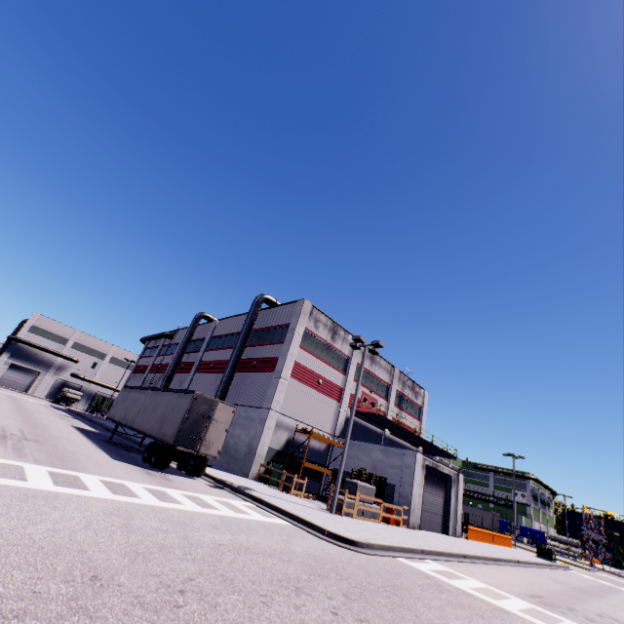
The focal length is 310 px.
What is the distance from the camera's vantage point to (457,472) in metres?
27.5

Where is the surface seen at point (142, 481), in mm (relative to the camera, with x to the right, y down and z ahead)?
(-6303, 6303, 11625)

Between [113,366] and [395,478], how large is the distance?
73.2 m

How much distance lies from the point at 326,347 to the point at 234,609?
25.5 meters

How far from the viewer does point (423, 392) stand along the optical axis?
42.0 metres

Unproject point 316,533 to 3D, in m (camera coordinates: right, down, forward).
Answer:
(0.16, 7.95, 11.19)

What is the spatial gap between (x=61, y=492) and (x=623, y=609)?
84.1ft

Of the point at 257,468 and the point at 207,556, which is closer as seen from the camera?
the point at 207,556

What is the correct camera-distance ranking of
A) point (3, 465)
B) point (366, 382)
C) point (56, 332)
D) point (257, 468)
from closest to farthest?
1. point (3, 465)
2. point (257, 468)
3. point (366, 382)
4. point (56, 332)

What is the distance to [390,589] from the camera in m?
7.61

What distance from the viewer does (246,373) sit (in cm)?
2903

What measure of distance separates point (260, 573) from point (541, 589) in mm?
16265

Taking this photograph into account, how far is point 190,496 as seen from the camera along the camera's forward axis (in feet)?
37.4

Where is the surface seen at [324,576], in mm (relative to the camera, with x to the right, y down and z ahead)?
(276, 6002, 7074)

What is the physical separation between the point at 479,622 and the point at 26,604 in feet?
28.9

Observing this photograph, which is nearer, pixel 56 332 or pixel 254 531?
pixel 254 531

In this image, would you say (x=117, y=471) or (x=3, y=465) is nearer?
(x=3, y=465)

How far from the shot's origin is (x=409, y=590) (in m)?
8.02

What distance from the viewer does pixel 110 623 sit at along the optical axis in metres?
3.41

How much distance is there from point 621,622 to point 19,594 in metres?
20.0

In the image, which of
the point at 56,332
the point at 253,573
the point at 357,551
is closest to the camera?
the point at 253,573

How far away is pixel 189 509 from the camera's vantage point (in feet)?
31.2

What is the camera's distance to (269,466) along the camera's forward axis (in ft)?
71.9
